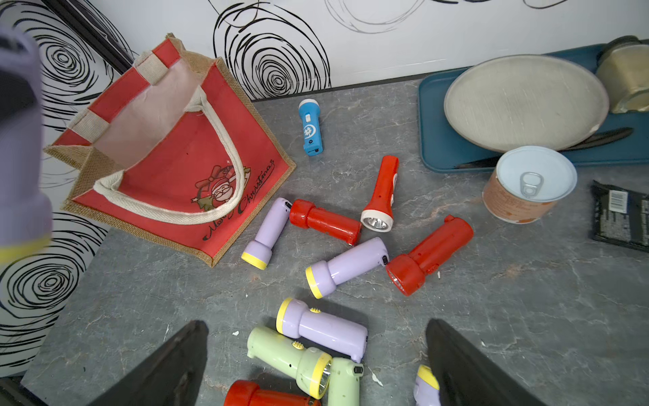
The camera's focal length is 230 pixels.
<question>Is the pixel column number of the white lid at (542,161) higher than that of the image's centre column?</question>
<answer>yes</answer>
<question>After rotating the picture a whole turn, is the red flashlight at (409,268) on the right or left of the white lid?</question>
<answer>left</answer>
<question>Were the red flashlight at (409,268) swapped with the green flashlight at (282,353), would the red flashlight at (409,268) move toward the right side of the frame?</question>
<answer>no</answer>
